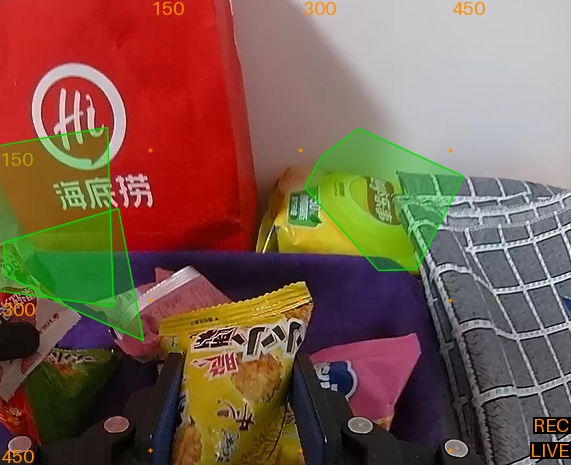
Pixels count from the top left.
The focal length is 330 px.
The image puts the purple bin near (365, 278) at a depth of 23.3 cm.
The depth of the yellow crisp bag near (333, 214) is 27.0 cm.
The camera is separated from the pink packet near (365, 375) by 13.8 cm.
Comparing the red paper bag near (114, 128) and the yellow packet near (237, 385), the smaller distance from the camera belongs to the yellow packet.
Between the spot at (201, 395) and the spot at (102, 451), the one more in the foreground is the spot at (102, 451).
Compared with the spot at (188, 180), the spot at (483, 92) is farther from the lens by 5.8 cm.
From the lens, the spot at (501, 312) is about 19.9 cm away.
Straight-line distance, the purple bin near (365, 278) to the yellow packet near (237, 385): 15.8 cm.
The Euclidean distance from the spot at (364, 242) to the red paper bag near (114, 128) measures 20.2 cm.
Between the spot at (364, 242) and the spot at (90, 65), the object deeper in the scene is the spot at (364, 242).
